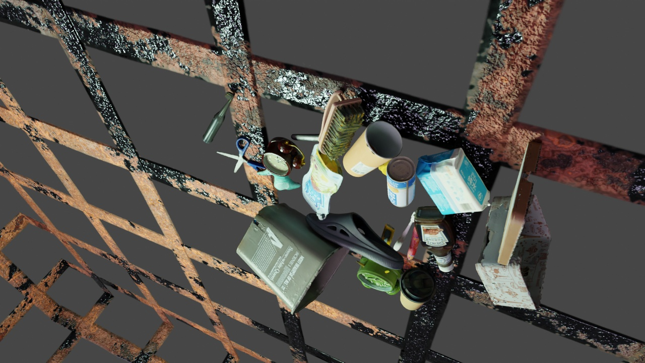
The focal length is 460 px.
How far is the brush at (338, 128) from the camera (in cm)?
89.8
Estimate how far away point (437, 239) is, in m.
1.014
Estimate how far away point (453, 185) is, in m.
0.836
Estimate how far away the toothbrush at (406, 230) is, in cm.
109.7
